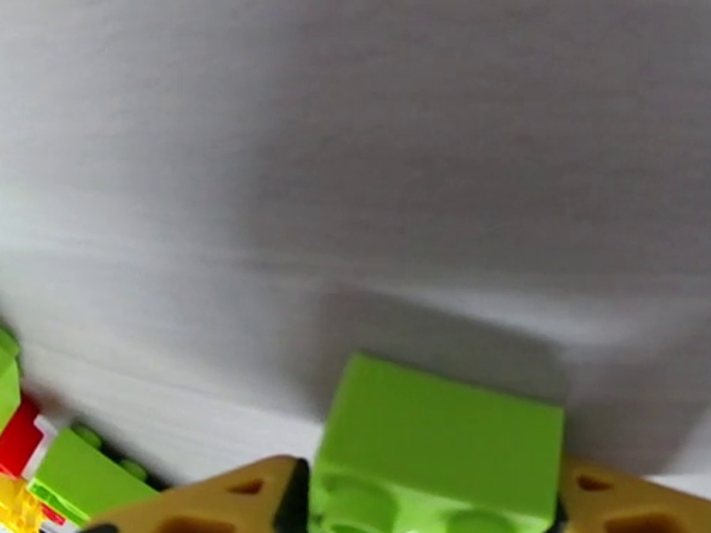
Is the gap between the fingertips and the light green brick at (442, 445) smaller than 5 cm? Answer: yes
